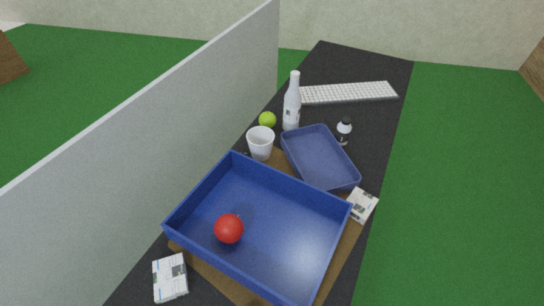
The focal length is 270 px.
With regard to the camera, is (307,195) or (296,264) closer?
(296,264)

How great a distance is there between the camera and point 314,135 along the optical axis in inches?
39.59

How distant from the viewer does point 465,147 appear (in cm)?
227.0

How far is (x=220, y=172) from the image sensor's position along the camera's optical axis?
836mm

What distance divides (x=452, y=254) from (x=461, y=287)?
0.189 meters

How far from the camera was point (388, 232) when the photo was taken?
1744 mm

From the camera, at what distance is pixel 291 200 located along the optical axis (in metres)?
0.814

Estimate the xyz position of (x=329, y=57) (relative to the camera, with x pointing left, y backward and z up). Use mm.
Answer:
(-298, -1401, 491)

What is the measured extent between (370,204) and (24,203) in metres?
0.875

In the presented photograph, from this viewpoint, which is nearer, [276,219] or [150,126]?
[276,219]

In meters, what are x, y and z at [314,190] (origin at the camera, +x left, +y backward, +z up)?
(-0.120, -0.763, -0.106)

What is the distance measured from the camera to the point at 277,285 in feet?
2.141

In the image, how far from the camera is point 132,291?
64.1cm

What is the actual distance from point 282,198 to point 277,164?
0.437ft

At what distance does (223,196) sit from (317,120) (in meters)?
0.482

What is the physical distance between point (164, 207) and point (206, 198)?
1.496 feet

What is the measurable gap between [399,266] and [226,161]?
1329 millimetres

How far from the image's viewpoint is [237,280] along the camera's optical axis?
0.649m

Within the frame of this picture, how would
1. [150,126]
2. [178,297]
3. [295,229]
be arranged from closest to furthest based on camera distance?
[178,297]
[295,229]
[150,126]

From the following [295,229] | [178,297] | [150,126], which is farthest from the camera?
[150,126]

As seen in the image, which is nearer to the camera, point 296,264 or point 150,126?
point 296,264

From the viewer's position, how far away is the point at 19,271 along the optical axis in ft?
2.257

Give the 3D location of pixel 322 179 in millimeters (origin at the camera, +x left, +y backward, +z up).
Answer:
(-160, -869, -84)
